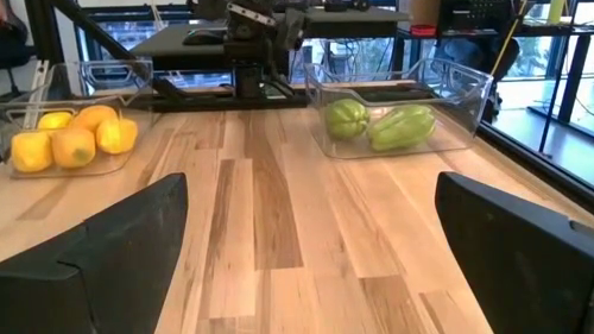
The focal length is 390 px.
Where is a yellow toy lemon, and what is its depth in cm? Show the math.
Position in the image: (31, 144)
Endpoints: (11, 152), (51, 152)
Apparent size = 51 - 11 = 40 px
Physical size: about 5.0 cm
Distance = focal length * physical size / apparent size = 390 * 5.0 / 40 = 48.8 cm
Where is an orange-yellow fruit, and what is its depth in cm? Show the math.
Position in the image: (118, 130)
Endpoints: (96, 136), (137, 136)
Apparent size = 137 - 96 = 41 px
Physical size: about 5.5 cm
Distance = focal length * physical size / apparent size = 390 * 5.5 / 41 = 52.3 cm
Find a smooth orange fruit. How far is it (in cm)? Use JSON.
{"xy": [100, 112], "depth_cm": 55.6}
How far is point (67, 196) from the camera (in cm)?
46.0
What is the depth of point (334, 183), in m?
0.49
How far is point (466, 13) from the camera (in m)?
2.17
